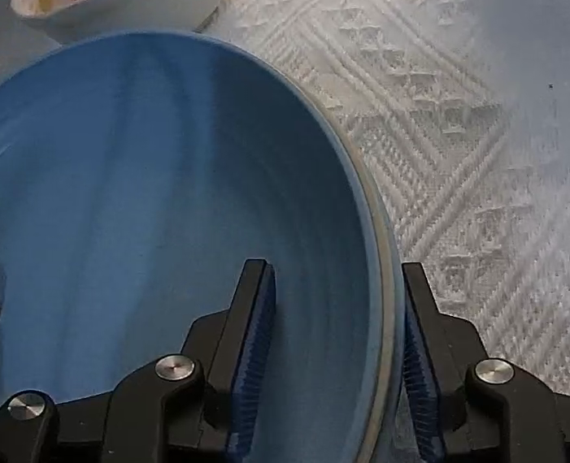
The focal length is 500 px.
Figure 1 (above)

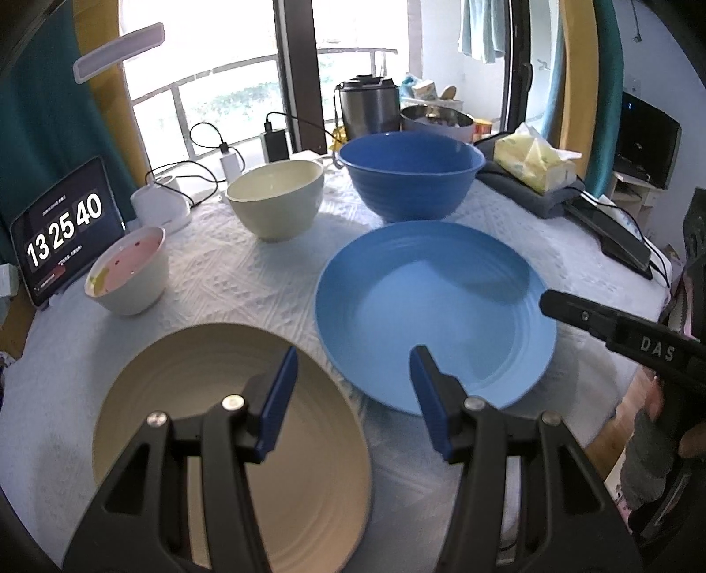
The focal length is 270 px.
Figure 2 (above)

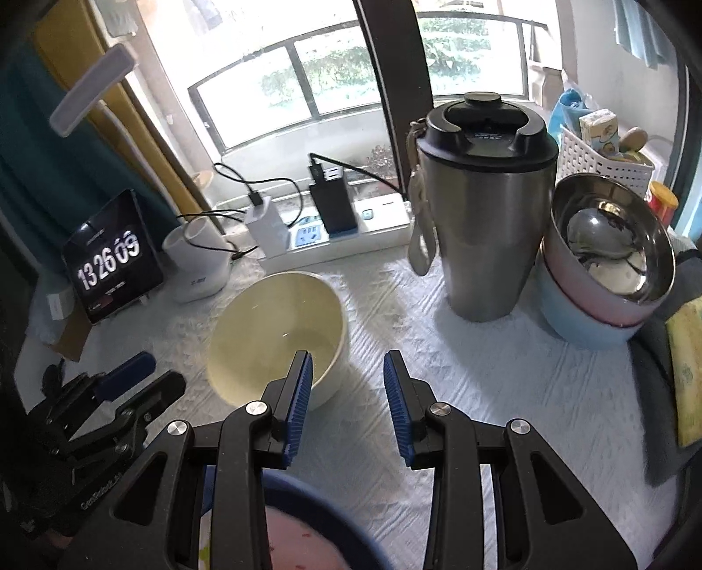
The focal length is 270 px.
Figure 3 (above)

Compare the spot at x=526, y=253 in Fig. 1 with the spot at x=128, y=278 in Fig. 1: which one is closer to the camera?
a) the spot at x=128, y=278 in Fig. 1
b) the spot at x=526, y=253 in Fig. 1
b
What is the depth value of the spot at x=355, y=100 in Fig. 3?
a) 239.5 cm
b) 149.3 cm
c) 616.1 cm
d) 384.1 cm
b
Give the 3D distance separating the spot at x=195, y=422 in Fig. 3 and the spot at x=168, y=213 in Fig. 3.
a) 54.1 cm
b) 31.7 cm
b
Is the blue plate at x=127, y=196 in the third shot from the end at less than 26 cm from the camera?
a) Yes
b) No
a
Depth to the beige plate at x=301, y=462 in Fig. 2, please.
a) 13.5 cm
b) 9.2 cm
a
